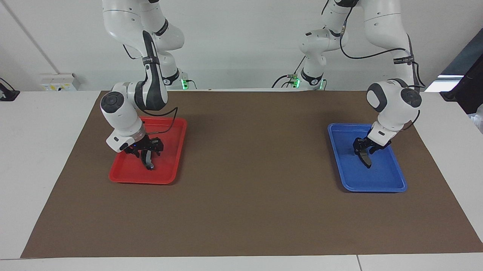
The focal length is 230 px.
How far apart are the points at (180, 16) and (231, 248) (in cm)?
143.6
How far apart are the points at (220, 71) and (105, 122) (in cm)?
104.6
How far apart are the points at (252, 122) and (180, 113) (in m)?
0.356
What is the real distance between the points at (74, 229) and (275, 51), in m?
1.607
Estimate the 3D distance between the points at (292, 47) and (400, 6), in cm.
104.7
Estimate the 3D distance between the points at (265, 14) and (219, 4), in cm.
30.3
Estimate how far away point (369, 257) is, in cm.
78.8
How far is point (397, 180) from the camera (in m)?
0.946
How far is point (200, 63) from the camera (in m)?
1.831
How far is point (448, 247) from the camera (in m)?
0.816
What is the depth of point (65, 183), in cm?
92.0
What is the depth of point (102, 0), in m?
0.699
